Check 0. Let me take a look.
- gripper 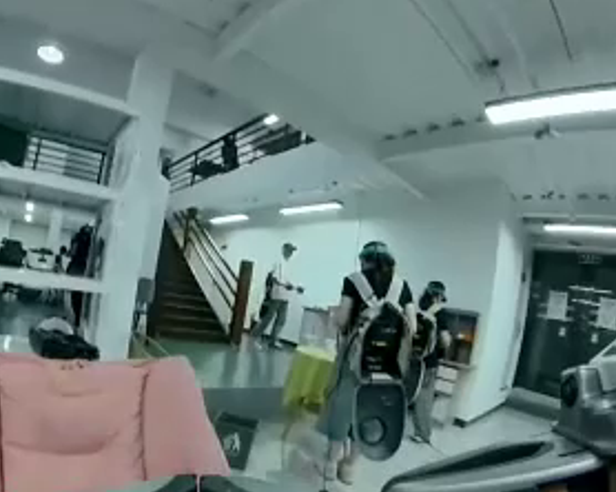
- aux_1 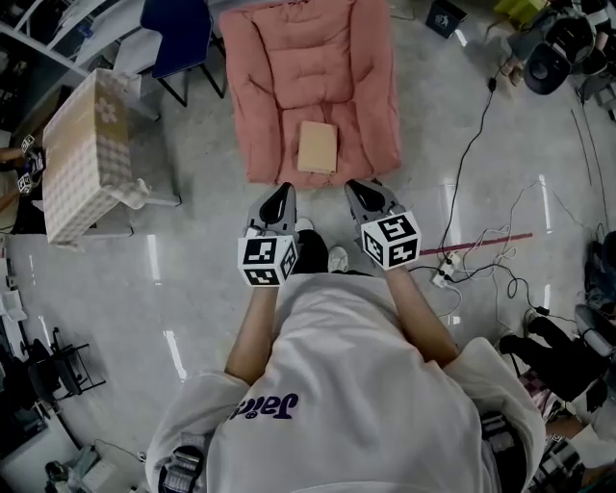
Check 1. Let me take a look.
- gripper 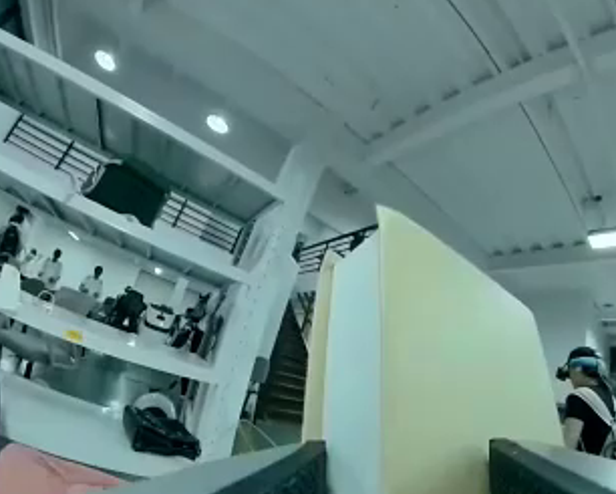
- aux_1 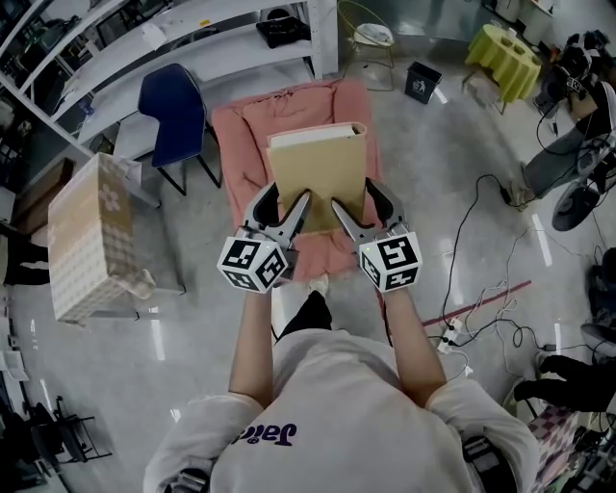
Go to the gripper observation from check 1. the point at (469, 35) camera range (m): 1.25
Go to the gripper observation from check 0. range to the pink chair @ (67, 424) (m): 0.52
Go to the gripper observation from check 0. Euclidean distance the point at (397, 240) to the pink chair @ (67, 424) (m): 4.18
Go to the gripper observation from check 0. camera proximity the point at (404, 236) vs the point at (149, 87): point at (149, 87)
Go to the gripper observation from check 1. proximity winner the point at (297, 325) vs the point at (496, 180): point at (496, 180)
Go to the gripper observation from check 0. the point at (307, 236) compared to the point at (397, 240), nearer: point at (397, 240)
